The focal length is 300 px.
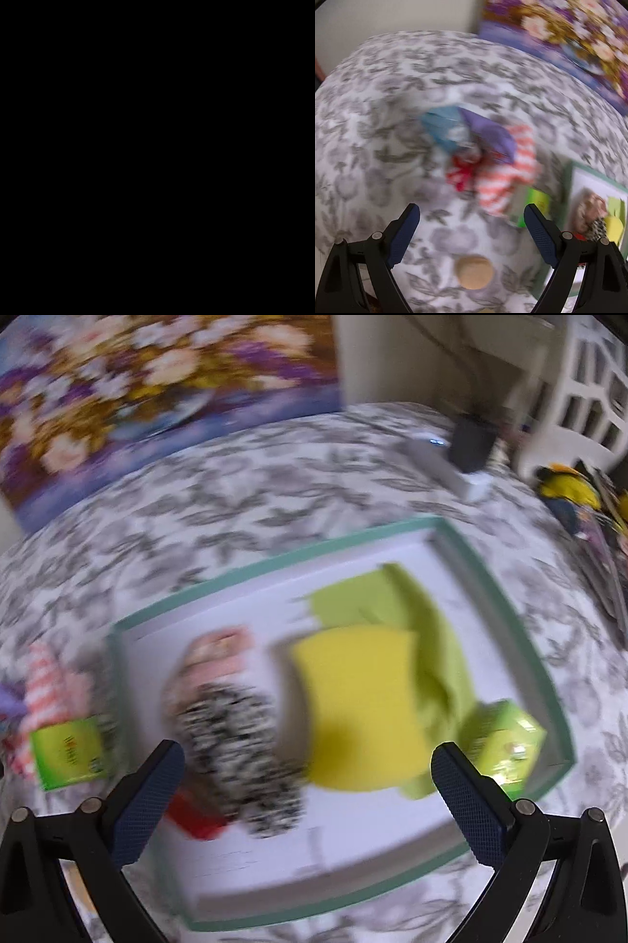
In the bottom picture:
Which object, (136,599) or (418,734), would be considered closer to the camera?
(418,734)

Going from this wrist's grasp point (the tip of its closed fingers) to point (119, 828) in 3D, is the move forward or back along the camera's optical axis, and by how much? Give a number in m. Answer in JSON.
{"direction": "back", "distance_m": 0.074}

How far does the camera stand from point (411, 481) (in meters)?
0.304

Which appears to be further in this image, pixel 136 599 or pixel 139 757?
pixel 136 599

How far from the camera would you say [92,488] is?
1.128 ft

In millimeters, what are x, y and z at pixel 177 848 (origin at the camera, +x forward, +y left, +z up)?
(148, 95, -151)

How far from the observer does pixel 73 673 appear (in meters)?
0.207

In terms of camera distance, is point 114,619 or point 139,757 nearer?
point 139,757

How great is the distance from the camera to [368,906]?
0.420ft

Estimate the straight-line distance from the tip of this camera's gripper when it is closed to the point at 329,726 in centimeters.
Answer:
3.4

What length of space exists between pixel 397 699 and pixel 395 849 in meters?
0.102

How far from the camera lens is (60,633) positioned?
0.233 metres

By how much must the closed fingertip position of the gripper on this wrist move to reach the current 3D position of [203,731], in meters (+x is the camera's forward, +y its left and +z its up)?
(0.014, 0.054, -0.005)

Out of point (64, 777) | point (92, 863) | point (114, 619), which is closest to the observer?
point (92, 863)

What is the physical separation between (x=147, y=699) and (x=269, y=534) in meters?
0.181

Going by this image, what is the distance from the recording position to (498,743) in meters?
0.150

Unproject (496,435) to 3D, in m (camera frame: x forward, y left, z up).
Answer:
(0.222, -0.195, 0.212)

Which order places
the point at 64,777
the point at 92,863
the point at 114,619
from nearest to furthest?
the point at 92,863
the point at 64,777
the point at 114,619

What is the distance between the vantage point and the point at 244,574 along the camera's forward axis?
21.6cm

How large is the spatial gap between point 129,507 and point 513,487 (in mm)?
519

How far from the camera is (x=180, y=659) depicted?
0.693 feet

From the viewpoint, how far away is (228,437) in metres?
0.372

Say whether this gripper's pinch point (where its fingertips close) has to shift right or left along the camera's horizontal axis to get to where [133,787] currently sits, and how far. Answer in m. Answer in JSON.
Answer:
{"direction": "left", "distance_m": 0.050}

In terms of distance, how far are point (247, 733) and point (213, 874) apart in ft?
0.389

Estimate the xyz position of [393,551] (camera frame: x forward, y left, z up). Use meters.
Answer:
(0.250, -0.070, 0.069)

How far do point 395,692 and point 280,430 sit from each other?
15.74 inches

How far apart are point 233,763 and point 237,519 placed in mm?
235
